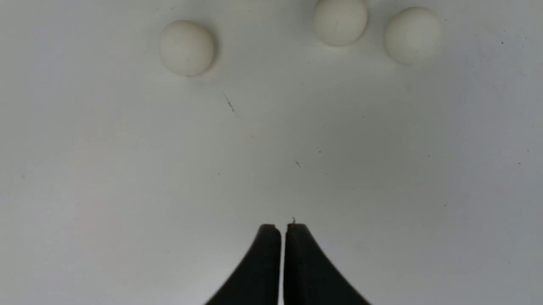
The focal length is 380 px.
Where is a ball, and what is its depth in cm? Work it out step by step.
Location: (185, 45)
Opposite edges: (186, 20), (186, 76)
Size in pixels = 76 - 20 = 56 px
Real size ≈ 3.9 cm
Depth = focal length × real size / size in pixels = 380 × 3.9 / 56 = 26.5 cm
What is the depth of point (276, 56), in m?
0.303
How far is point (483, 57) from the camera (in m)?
0.294
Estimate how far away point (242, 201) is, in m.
0.285
